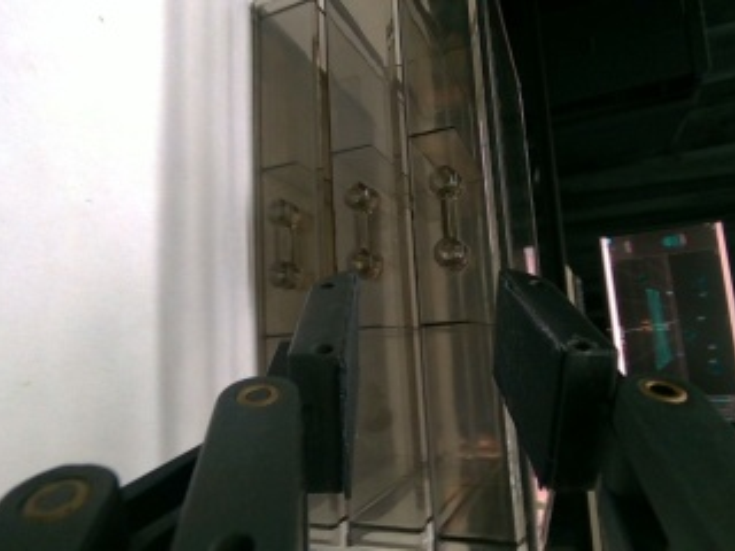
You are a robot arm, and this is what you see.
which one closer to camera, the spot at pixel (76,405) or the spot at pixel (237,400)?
the spot at pixel (237,400)

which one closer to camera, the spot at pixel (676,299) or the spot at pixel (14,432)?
the spot at pixel (14,432)

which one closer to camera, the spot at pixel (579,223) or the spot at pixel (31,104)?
the spot at pixel (31,104)

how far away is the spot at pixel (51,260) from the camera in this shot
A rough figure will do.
~0.13 m

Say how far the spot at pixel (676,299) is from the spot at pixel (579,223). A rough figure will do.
~0.48 m

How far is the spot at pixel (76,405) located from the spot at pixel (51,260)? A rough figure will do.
~0.04 m

